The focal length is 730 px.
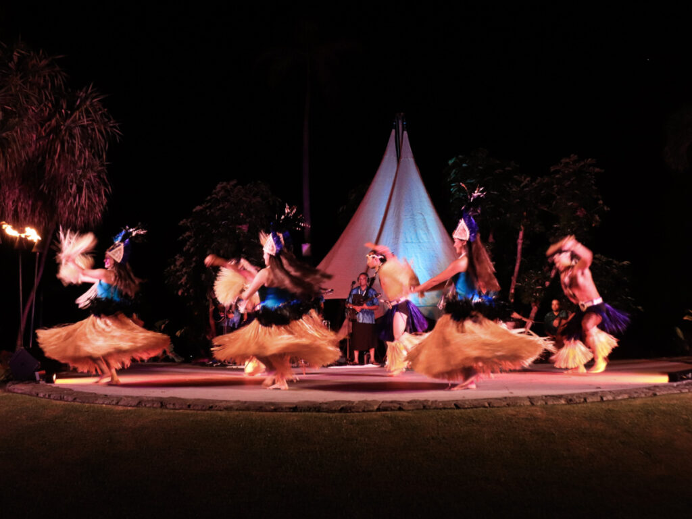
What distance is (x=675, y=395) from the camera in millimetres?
6461

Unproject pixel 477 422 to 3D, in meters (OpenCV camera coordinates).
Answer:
(0.98, 1.21, 5.45)

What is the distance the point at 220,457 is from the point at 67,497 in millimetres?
997

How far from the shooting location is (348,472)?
4.66m

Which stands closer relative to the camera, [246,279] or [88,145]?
[246,279]

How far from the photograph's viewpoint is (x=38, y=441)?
18.4 ft

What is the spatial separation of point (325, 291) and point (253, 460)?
3.57m

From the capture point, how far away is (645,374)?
28.6 feet

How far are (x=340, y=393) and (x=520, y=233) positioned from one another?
353 inches

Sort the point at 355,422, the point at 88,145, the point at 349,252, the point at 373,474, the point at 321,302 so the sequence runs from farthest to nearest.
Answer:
the point at 349,252 > the point at 88,145 > the point at 321,302 > the point at 355,422 > the point at 373,474

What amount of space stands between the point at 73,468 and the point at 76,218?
28.0 ft

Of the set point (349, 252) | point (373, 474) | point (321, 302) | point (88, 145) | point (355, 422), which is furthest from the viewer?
point (349, 252)

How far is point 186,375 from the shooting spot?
10023 mm

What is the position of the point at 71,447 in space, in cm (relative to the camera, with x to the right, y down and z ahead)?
(-201, 138, 536)

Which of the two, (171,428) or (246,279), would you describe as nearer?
(171,428)

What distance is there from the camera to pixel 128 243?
8969 millimetres

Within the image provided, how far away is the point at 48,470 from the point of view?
4953mm

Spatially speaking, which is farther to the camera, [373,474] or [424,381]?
[424,381]

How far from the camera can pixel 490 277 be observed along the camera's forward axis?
7.23 meters

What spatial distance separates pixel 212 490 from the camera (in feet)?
14.6

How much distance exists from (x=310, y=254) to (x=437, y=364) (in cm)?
1004

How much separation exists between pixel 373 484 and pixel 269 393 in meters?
2.89

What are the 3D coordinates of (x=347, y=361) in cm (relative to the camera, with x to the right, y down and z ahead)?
(3, 175, 1256)
